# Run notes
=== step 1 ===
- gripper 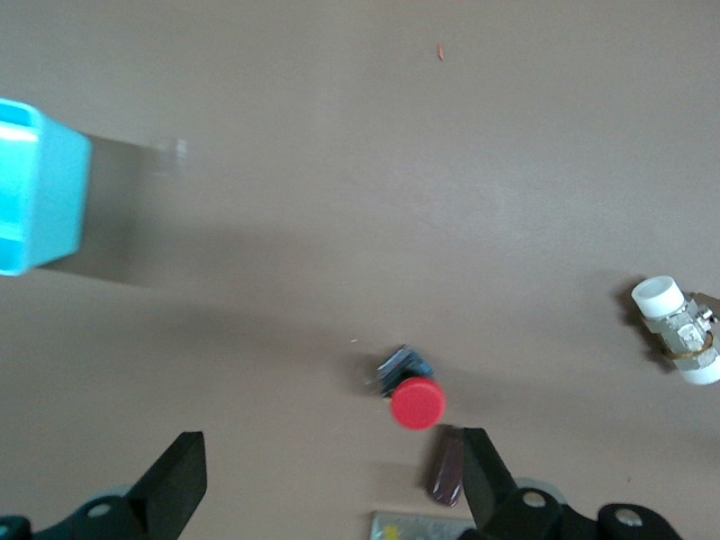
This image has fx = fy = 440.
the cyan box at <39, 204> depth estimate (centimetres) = 28.2
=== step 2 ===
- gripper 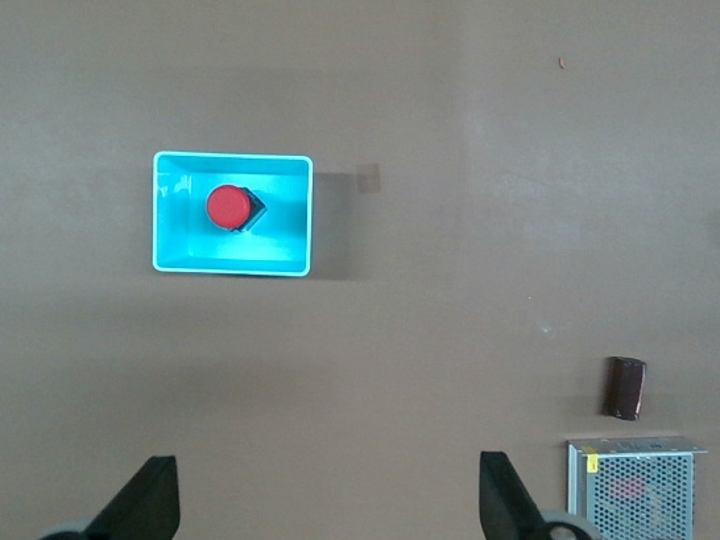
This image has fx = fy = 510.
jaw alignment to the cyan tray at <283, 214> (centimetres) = 7.3 to the left / 8.9 up
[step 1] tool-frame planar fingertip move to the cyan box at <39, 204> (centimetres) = 20.1 to the left / 9.8 up
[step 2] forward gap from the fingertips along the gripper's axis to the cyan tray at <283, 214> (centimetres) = 37.2
